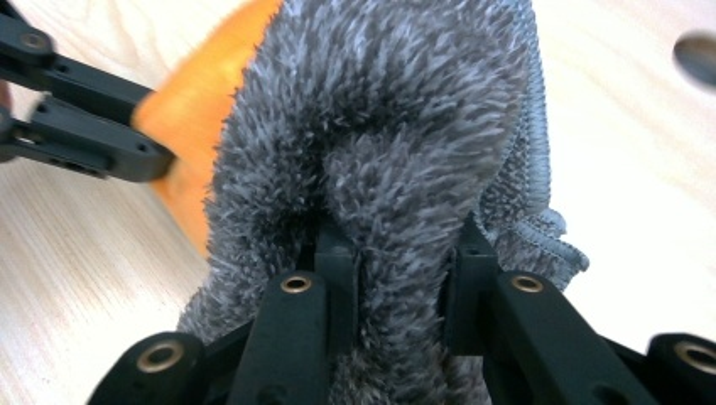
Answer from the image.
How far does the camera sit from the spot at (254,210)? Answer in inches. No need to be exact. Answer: 3 in
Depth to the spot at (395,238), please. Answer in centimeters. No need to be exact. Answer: 7 cm
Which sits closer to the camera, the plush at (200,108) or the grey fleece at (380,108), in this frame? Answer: the grey fleece
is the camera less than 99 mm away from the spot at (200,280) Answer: no
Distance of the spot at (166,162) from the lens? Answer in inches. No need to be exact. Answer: 5 in
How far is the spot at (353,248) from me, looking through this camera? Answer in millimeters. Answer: 78 mm
